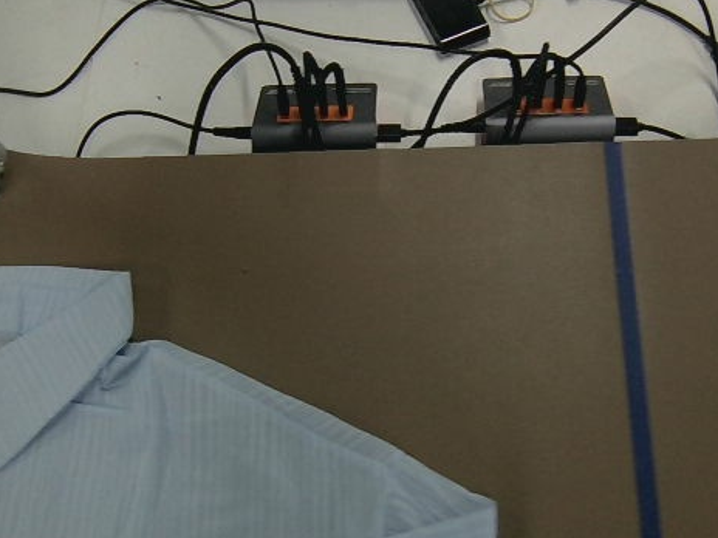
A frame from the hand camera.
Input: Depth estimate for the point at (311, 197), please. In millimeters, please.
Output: Looks like 431 millimeters.
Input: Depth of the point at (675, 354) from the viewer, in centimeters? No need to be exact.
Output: Close to 38 centimeters.
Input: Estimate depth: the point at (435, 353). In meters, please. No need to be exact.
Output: The depth is 0.39 meters.
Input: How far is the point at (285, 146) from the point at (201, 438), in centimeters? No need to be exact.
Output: It comes to 24 centimeters.
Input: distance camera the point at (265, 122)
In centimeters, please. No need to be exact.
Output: Estimated at 54 centimeters.
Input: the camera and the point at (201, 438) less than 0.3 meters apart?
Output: No
